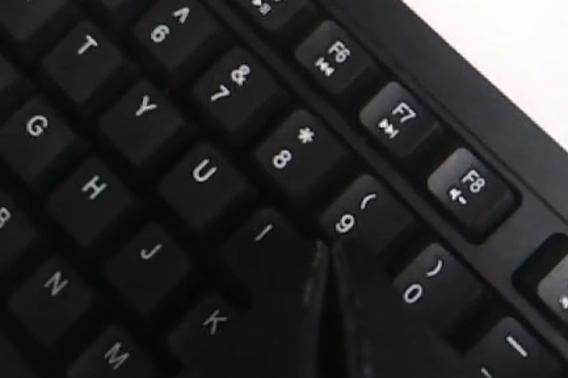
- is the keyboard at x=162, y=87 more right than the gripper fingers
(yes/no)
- No.
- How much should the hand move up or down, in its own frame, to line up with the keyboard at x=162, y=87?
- Up: 1.4 inches.
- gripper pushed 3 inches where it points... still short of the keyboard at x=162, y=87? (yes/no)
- No.
